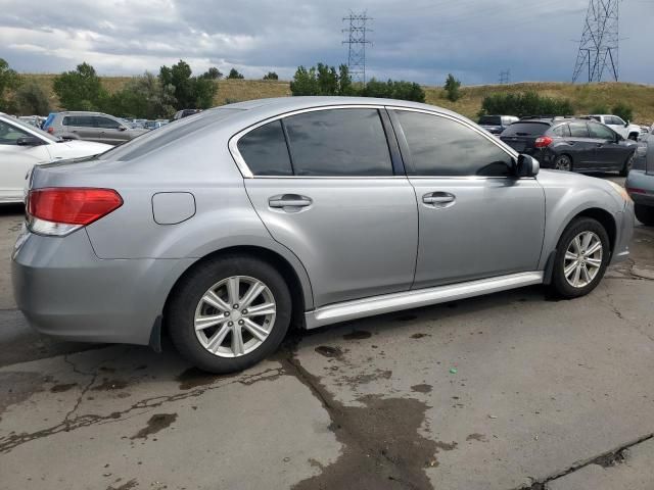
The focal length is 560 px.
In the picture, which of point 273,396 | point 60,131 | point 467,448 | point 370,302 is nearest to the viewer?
point 467,448

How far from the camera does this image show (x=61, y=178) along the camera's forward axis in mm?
2982

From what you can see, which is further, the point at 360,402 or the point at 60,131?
the point at 60,131

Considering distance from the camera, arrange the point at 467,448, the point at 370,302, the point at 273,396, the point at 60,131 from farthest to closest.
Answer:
the point at 60,131 → the point at 370,302 → the point at 273,396 → the point at 467,448

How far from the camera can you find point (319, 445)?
266cm

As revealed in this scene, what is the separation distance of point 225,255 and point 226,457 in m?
1.12

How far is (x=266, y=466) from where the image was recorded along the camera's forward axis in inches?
98.8

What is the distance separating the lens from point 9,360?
359 centimetres

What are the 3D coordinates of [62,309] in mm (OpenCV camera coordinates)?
(-1391, 342, 2924)

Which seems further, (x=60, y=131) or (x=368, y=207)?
(x=60, y=131)

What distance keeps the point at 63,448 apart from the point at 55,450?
0.03 m

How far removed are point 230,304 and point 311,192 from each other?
83 cm

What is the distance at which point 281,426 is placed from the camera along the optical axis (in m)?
2.82

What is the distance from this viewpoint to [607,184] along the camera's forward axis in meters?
4.89

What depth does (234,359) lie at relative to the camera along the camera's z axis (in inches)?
131

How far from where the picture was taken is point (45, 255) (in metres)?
2.89

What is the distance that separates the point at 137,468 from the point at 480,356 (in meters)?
2.21

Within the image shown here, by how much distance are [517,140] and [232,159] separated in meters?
12.4

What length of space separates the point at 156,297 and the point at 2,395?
1.07 meters

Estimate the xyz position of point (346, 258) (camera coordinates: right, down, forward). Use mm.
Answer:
(126, 88, 3523)

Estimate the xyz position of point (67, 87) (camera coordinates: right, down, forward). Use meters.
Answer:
(-31.09, -18.95, 66.62)

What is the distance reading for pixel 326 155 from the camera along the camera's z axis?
3.54 meters

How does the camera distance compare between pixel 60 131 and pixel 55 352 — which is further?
pixel 60 131
